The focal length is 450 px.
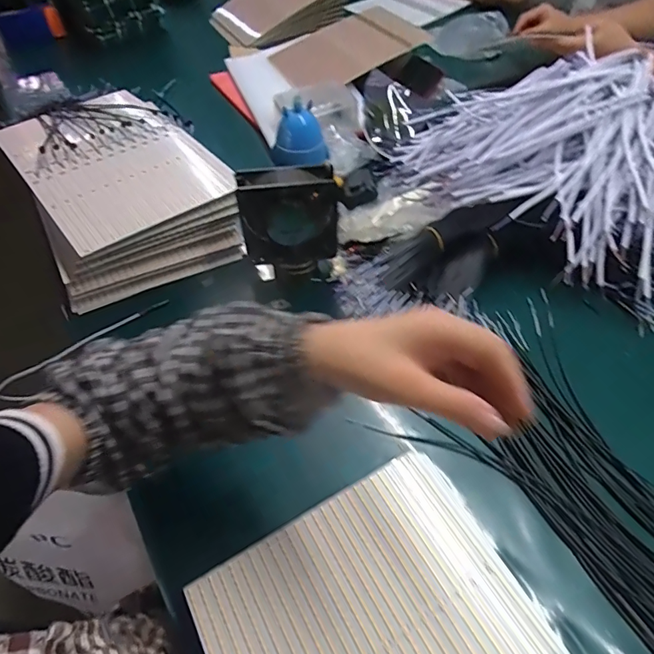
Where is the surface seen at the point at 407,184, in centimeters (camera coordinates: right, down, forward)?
(12.0, -21.3, 67.9)

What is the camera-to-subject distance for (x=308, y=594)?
0.375 m

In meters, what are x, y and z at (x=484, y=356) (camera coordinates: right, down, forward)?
(0.095, 0.018, 0.274)

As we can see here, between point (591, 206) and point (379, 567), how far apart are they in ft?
1.577

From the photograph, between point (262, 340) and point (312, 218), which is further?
point (312, 218)

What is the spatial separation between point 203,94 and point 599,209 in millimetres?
806

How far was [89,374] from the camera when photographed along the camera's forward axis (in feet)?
1.099

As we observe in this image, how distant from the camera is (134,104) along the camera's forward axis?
0.729 m

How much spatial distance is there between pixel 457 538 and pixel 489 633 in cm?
7.0

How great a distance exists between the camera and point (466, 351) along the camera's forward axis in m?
0.274

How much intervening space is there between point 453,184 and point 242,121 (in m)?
0.555

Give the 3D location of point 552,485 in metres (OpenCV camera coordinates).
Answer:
(0.220, 0.155, 0.443)

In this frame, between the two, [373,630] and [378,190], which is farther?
[378,190]

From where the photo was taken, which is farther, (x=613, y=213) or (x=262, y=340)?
(x=613, y=213)

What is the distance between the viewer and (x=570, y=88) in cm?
61.9

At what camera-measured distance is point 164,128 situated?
0.695 metres

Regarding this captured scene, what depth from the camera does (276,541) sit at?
394mm

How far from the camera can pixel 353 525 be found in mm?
402

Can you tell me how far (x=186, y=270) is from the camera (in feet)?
2.075

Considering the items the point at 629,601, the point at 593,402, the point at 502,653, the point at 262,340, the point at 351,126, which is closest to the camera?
the point at 262,340

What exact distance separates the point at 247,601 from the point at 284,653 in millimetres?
47

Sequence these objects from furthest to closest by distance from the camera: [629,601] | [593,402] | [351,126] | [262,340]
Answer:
[351,126]
[593,402]
[629,601]
[262,340]

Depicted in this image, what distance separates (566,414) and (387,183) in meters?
0.410
